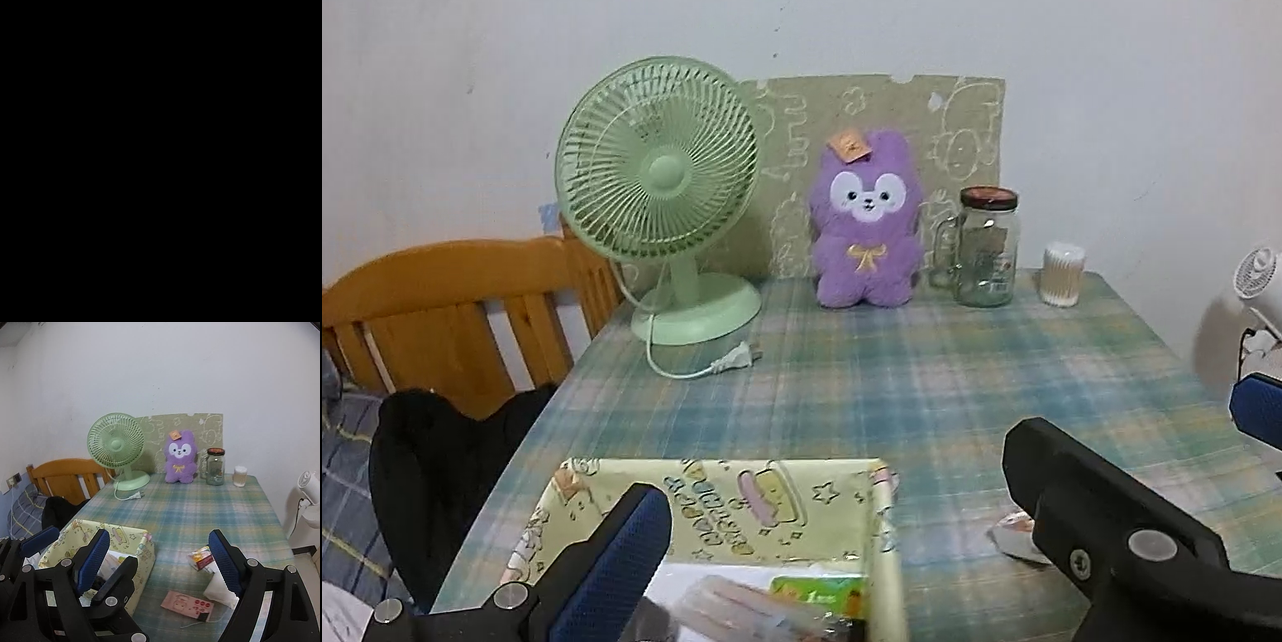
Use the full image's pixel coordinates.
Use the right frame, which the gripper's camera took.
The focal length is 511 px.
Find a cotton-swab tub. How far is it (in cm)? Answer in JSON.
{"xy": [1064, 274], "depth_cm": 62.1}
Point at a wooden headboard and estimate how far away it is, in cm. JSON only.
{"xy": [452, 303], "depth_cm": 66.2}
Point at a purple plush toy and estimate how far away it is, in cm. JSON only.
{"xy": [865, 223], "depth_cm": 59.8}
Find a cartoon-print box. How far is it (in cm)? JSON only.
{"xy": [741, 494], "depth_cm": 27.0}
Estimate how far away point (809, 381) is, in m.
0.504
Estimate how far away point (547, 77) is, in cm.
53.8
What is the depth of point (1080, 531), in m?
0.068
